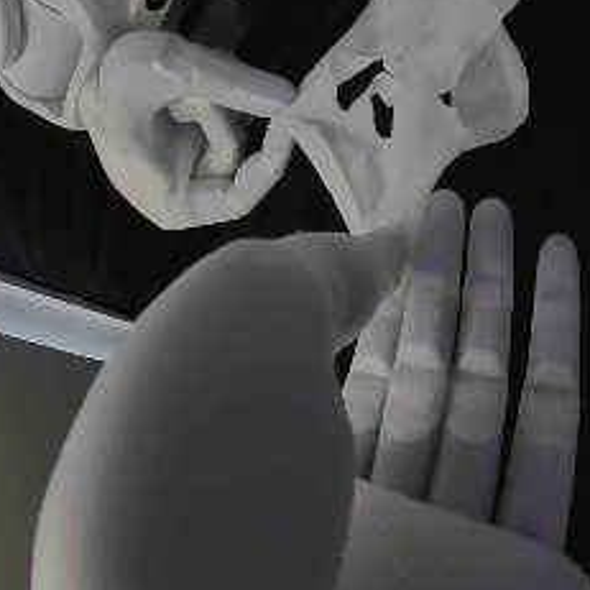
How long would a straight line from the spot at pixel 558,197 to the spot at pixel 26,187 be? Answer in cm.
157.1

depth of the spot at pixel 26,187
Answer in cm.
106.4

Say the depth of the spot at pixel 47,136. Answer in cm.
98.9

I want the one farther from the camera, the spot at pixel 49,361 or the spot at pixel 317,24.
spot at pixel 49,361

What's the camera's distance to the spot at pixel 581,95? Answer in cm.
40.8

